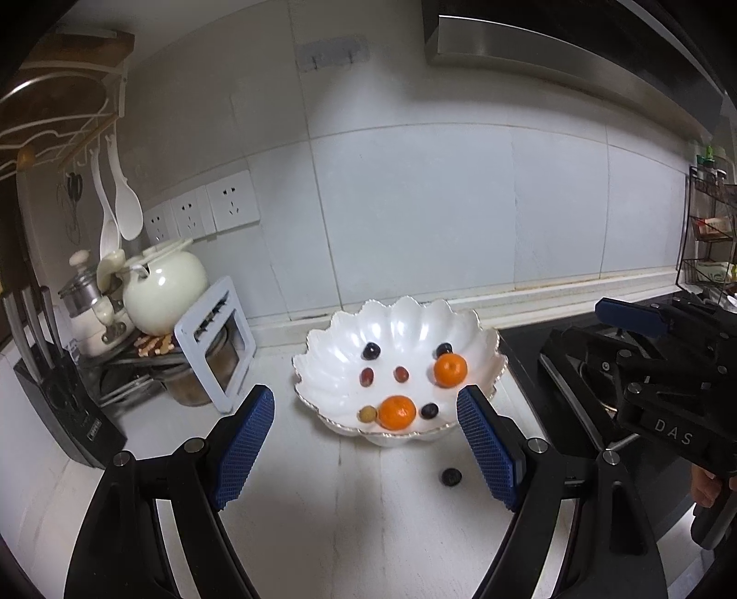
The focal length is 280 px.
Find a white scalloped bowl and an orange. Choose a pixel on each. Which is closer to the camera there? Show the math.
White scalloped bowl: pixel (408, 331), depth: about 48.2 cm
Orange: pixel (397, 410), depth: about 31.6 cm
Comparison: 31.6 < 48.2
Answer: orange
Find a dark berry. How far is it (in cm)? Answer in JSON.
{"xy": [372, 350], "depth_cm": 45.0}
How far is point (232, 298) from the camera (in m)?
0.462
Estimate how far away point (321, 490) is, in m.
0.275
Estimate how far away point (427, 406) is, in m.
0.339
